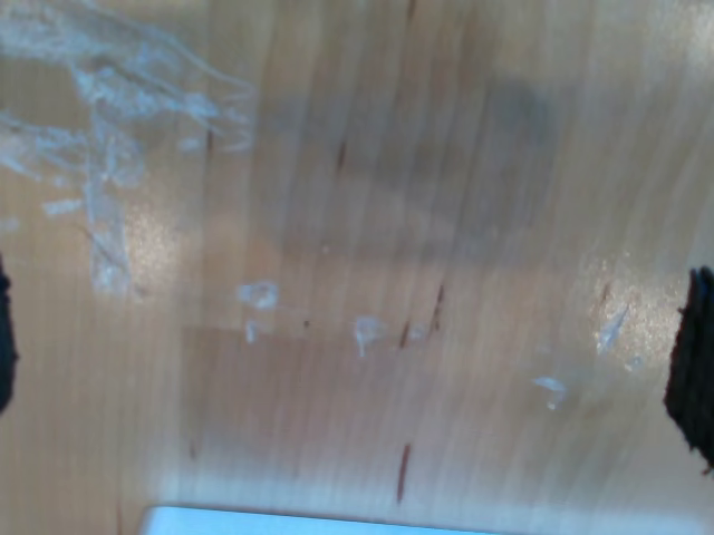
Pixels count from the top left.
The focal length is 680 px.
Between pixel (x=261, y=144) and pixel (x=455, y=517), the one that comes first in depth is pixel (x=261, y=144).
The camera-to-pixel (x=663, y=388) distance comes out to 123 millimetres.
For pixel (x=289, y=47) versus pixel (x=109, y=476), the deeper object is pixel (x=109, y=476).
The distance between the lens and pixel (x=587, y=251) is 111 millimetres.
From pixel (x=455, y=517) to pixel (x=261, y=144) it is 85 millimetres.
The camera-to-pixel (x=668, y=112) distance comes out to 100 millimetres.
